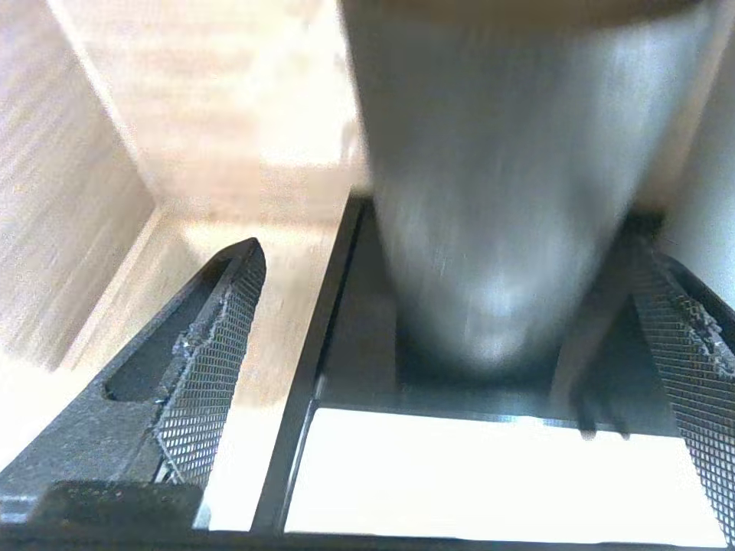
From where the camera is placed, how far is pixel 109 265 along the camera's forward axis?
0.25 m

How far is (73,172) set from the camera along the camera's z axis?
0.22 meters

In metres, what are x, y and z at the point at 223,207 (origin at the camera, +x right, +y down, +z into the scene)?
(-0.078, -0.037, 0.280)

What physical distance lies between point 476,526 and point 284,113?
0.615 ft

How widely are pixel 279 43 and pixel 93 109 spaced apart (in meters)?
0.09

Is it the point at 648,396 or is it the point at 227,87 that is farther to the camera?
the point at 227,87

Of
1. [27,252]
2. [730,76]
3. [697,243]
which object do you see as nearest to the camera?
[730,76]

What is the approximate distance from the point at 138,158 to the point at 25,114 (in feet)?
0.22

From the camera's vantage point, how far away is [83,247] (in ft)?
0.75

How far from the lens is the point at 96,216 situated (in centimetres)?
23.6

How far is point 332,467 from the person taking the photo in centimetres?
15.9

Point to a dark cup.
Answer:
(507,191)

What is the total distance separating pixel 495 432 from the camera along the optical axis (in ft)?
0.52

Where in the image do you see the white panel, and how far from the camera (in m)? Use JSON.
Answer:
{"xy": [491, 474], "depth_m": 0.150}

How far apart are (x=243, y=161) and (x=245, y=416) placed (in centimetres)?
12.6

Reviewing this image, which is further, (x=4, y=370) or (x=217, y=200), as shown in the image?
(x=217, y=200)

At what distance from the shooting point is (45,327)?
8.17 inches

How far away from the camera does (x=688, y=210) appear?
0.16 m

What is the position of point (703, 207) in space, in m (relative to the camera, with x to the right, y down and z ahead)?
(0.108, -0.022, 0.150)
